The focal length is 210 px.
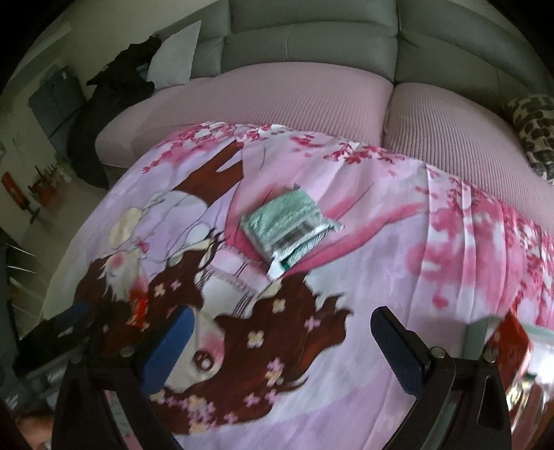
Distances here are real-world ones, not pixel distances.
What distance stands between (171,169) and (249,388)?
11.51 inches

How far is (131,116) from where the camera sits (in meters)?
0.630

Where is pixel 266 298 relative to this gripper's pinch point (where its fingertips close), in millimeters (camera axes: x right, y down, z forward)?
(-13, 6, 35)

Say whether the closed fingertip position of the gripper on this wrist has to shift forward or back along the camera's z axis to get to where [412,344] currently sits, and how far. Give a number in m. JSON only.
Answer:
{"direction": "back", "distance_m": 0.062}

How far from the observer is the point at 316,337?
143 mm

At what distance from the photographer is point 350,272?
16.4cm

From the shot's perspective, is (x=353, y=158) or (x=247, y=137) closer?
(x=353, y=158)

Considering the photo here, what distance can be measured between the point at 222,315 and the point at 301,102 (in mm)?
416

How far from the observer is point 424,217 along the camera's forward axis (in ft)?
0.577

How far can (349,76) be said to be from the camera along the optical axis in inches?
18.06

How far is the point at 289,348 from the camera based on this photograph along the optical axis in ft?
0.466

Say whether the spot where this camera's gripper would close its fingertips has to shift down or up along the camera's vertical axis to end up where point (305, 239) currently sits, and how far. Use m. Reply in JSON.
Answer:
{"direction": "up", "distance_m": 0.041}

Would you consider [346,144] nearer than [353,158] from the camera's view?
No

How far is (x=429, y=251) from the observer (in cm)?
15.9

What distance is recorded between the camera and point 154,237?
0.673ft

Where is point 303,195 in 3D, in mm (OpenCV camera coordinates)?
(20, -42, 180)

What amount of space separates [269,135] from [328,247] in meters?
0.200

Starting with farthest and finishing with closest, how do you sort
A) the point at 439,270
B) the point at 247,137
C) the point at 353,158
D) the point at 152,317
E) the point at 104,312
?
the point at 247,137 → the point at 353,158 → the point at 152,317 → the point at 439,270 → the point at 104,312

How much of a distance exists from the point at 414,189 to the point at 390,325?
17.8 cm

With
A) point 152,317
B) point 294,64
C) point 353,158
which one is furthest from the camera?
point 294,64

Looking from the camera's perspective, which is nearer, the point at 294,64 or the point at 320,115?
the point at 320,115

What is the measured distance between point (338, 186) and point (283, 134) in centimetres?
13.1

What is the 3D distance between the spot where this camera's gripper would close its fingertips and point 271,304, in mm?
34

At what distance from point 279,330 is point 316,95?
45.9cm

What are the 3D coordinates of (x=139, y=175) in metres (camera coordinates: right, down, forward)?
(-0.235, -0.115, 0.284)

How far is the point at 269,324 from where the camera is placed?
0.153 metres

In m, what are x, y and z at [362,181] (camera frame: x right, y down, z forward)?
(0.086, -0.066, 0.207)
